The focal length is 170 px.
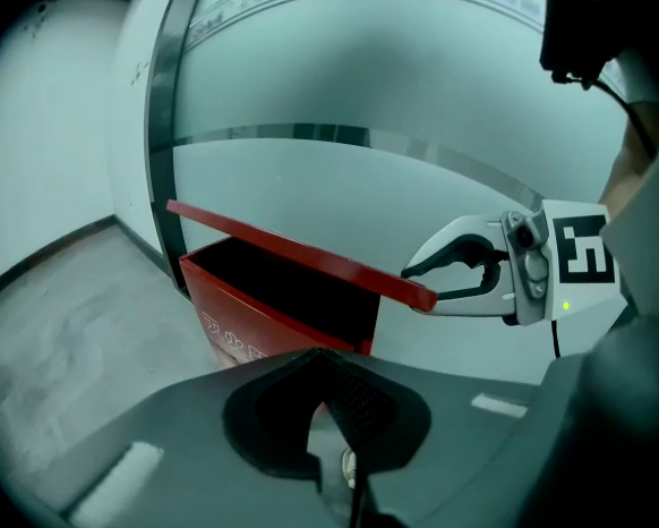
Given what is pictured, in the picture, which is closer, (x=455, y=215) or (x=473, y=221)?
(x=473, y=221)

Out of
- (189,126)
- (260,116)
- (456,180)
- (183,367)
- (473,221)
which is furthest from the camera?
(183,367)

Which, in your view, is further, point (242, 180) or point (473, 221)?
point (242, 180)

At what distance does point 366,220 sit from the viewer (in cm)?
39.6

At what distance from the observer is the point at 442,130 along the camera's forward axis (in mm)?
252

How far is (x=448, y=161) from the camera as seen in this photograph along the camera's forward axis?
0.903ft

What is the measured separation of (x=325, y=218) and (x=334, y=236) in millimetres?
53

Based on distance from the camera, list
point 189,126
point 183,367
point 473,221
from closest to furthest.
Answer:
point 473,221, point 189,126, point 183,367

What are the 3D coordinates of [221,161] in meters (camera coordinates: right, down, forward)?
(-0.353, -0.343, 0.451)

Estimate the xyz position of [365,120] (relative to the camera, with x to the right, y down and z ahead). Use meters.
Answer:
(0.079, -0.298, 0.292)

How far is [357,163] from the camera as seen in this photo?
13.48 inches

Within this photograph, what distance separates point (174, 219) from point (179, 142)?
376mm

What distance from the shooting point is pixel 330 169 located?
36.7cm

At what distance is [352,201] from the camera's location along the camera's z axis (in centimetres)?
38.6

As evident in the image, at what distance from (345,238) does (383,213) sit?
4.42 inches

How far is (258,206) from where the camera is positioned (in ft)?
1.582

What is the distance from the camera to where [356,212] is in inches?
15.57

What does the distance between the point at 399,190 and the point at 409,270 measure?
0.245 meters

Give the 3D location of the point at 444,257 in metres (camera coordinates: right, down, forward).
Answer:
(0.122, -0.006, 0.164)

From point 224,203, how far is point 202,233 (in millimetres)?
247

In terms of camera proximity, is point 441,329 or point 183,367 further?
point 183,367

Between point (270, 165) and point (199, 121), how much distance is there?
1.263ft

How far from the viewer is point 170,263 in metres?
0.703
